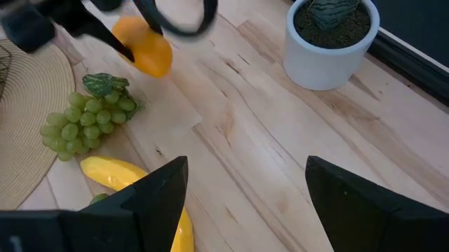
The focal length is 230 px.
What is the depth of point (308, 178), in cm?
10.4
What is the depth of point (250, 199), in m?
0.258
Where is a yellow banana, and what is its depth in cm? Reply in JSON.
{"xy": [116, 173], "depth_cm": 26.3}
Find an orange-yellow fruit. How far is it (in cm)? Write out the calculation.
Position in the image: (147, 44)
Opposite edges: (116, 23), (168, 71)
Apparent size = sqrt((168 - 116)^2 + (71 - 23)^2) = 71 px
Actual size: about 9.1 cm
Depth = focal length * actual size / apparent size = 230 * 9.1 / 71 = 29.5 cm
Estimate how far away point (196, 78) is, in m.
0.333
